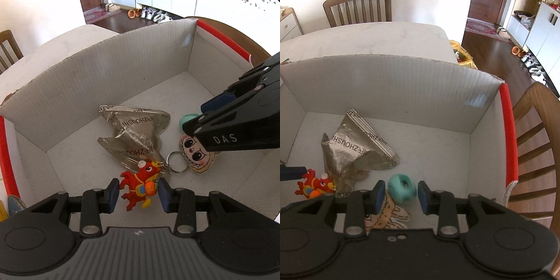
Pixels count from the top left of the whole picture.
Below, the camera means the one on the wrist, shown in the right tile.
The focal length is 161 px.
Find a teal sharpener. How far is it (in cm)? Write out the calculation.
Position in the image: (402, 190)
Edges: (393, 175), (408, 200)
Apparent size = sqrt((408 - 393)^2 + (200 - 175)^2) = 29 px
Real size: about 3.3 cm
Depth = focal length * real size / apparent size = 161 * 3.3 / 29 = 18.3 cm
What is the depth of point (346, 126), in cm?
18.1
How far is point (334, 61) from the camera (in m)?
0.143
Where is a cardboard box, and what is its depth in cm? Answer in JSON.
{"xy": [384, 86], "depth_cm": 16.9}
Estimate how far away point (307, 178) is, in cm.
16.3
